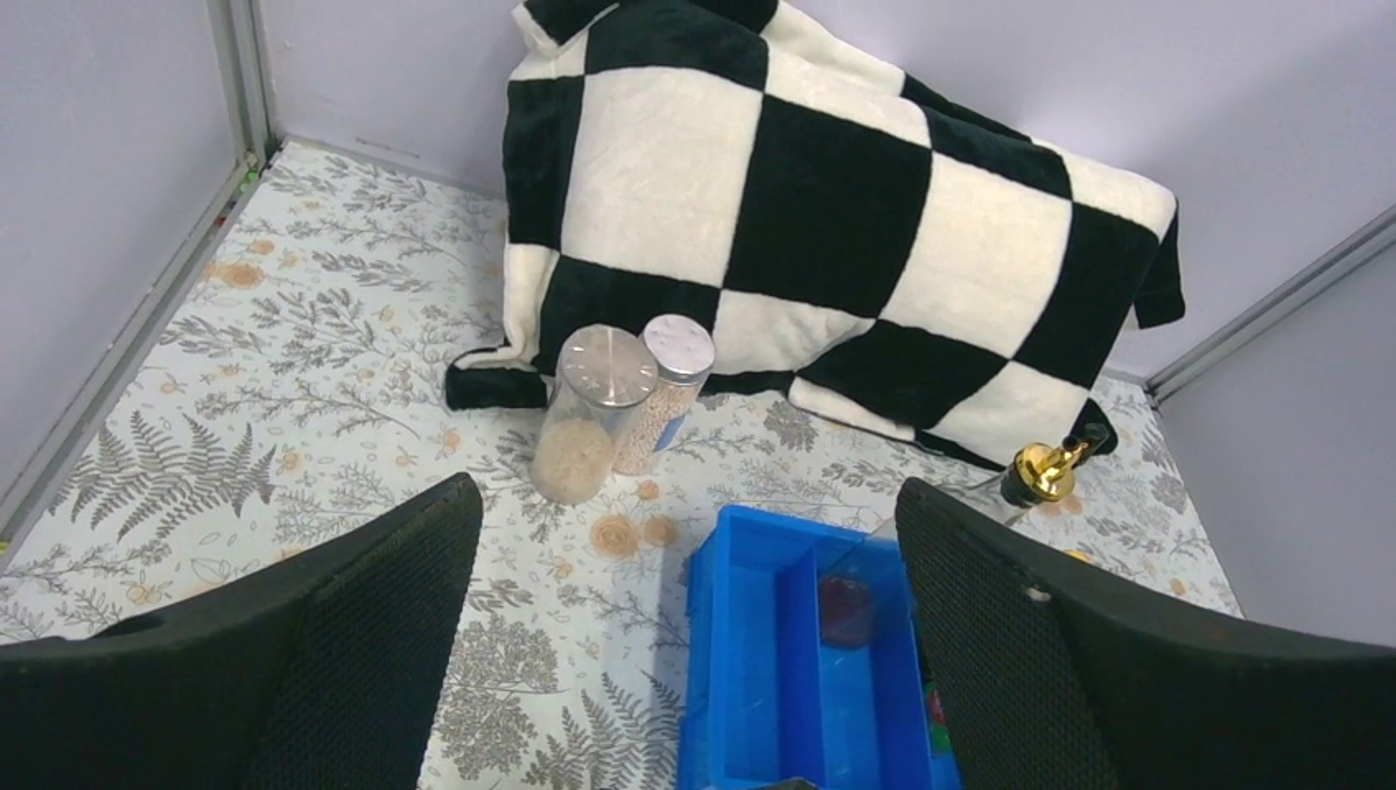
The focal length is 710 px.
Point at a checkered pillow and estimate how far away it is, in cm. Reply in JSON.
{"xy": [914, 262], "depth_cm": 60.3}
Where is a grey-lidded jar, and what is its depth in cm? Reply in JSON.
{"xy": [675, 338], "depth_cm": 52.6}
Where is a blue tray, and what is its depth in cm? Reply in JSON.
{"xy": [807, 708], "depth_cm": 50.7}
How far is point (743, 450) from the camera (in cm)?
68.1
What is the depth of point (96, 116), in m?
0.488
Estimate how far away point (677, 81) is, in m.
0.552
